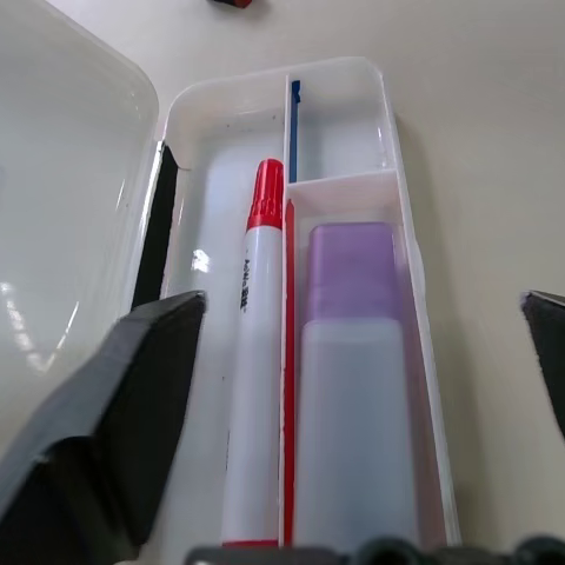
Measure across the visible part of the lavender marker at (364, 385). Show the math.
Physical size: about 2.7 cm
Endpoints: (300, 383), (406, 387)
Apparent size = sqrt((406 - 300)^2 + (387 - 383)^2) = 106 px
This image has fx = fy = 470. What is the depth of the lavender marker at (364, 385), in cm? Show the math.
Depth = focal length * physical size / apparent size = 470 * 2.7 / 106 = 12.0 cm
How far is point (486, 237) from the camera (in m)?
0.15
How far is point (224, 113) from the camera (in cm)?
19.3
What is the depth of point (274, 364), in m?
0.13
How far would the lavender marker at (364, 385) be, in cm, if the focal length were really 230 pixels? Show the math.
Depth = focal length * physical size / apparent size = 230 * 2.7 / 106 = 5.9 cm
